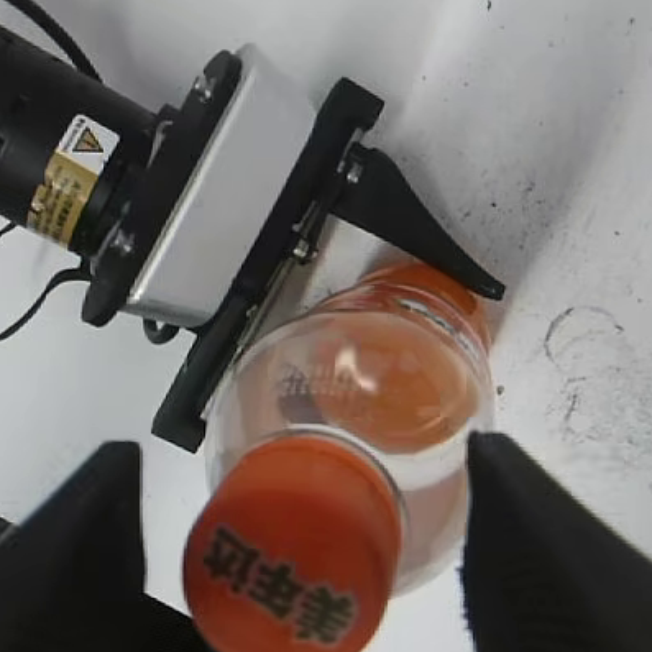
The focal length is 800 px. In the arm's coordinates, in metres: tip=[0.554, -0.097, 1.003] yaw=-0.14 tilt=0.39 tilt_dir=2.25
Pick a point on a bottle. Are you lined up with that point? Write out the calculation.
Bottle: at (306, 532)
Going straight down, the gripper lands at: (304, 502)
Gap right in the image ≈ 0.007 m
Gap up in the image ≈ 0.005 m (measured parallel to the ground, though from here the point appears below the landing spot)
Image right, in the arm's axes = (cos(yaw), sin(yaw)) = (cos(-0.14), sin(-0.14)) = (0.990, -0.140)
Image up, in the arm's axes = (-sin(yaw), cos(yaw)) = (0.140, 0.990)
Move = gap right × image right + gap up × image up = 0.007 × (0.990, -0.140) + 0.005 × (0.140, 0.990) = (0.008, 0.004) m
Target = tip + move = (0.554, -0.097) + (0.008, 0.004) = (0.562, -0.093) m
Distance to move = √(0.008² + 0.004²) = 0.009 m
Lined up (within 0.02 m)? 0.009 < 0.02, so yes
